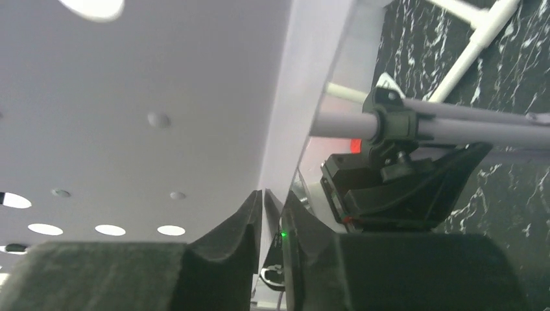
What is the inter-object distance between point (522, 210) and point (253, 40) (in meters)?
0.473

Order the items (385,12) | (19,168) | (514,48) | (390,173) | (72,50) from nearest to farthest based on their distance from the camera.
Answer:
1. (72,50)
2. (19,168)
3. (390,173)
4. (514,48)
5. (385,12)

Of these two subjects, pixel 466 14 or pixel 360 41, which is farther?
pixel 360 41

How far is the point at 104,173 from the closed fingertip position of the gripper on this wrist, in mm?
94

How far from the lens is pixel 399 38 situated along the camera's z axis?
2.544 feet

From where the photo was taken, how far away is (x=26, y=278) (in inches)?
1.22

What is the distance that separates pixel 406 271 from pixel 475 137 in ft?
0.810

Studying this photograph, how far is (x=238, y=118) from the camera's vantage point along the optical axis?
0.138m

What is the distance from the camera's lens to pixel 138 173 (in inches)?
6.49

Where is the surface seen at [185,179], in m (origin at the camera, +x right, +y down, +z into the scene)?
(-0.054, 0.013, 0.170)

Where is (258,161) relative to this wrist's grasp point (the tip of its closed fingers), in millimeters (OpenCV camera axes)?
(-2, -16, 11)

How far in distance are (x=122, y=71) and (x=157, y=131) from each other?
0.113ft

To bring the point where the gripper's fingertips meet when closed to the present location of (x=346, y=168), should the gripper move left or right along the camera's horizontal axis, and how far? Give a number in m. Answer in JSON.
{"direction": "right", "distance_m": 0.069}

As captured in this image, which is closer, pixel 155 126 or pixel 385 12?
pixel 155 126

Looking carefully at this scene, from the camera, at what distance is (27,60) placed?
11.1cm

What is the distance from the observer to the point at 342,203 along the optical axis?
234mm

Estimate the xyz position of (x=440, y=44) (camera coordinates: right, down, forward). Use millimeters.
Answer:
(364, -252, 616)

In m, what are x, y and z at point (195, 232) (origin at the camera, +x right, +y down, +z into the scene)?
(-0.065, 0.060, 0.227)

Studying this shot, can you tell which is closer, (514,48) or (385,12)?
(514,48)

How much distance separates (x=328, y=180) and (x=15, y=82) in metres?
0.216

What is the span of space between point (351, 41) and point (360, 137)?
0.805 meters

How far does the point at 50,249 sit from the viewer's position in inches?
1.30

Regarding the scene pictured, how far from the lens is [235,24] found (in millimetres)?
104

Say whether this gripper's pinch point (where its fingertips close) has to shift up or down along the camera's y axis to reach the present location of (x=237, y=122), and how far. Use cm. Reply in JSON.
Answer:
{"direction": "up", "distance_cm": 3.5}

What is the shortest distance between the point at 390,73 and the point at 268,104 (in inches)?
29.91

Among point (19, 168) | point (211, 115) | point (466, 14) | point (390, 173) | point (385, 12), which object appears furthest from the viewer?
point (385, 12)

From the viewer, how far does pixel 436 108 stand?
234 millimetres
